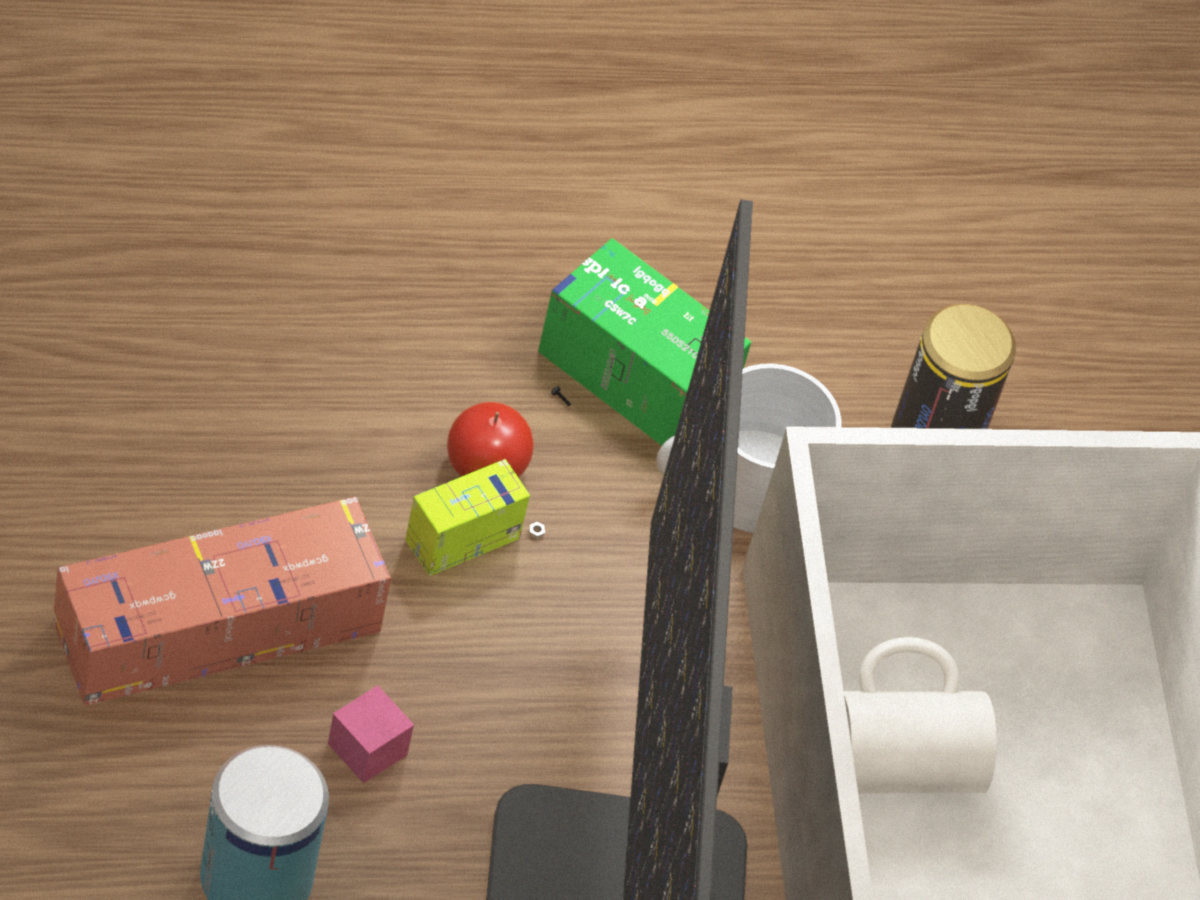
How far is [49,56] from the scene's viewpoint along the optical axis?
3.267 m

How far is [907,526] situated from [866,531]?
28 millimetres

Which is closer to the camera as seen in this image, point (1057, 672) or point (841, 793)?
point (841, 793)

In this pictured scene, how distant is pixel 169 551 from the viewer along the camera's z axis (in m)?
2.947

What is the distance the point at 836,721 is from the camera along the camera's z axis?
9.260 feet

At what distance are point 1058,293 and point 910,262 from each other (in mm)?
112

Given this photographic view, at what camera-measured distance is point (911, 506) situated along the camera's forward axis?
9.915 feet

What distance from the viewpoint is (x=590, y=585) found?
3.063 m

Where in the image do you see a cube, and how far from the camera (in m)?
(370, 734), 2.921 m

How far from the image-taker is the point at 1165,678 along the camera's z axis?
3074 mm

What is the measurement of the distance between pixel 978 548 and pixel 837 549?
100 millimetres

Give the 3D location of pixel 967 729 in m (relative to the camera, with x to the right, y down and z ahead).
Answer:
(0.245, 0.187, 2.955)

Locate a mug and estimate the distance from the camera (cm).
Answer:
[920,730], 294.9 cm

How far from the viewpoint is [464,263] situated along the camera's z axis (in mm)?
3212

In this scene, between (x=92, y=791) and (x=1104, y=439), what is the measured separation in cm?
71.7

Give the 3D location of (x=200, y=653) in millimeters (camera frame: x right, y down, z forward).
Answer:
(-266, 135, 2947)

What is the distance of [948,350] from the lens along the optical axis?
3074 mm

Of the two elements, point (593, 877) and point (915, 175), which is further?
point (915, 175)

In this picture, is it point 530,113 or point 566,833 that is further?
point 530,113
